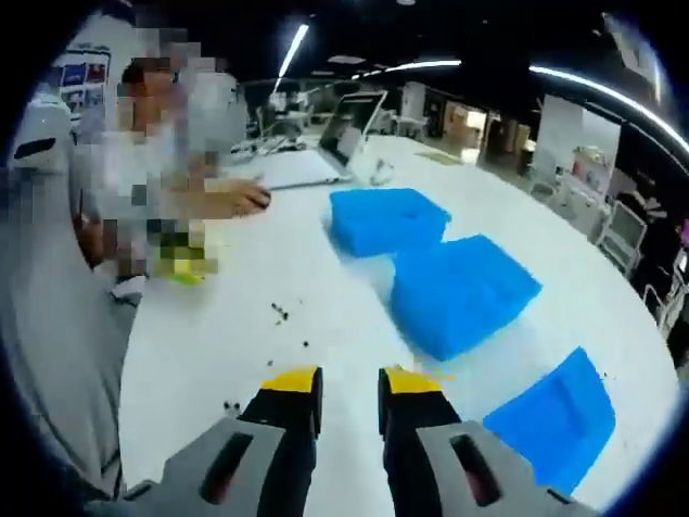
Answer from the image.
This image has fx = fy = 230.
distance camera to the spot at [395, 88] ... 358.5cm
distance camera to the spot at [477, 329] ... 17.0cm
distance camera to the spot at [335, 186] ... 53.0cm
distance camera to the spot at [358, 73] ... 354.1cm
distance camera to the spot at [232, 302] ... 24.2cm
distance camera to the spot at [293, 103] ... 388.6cm
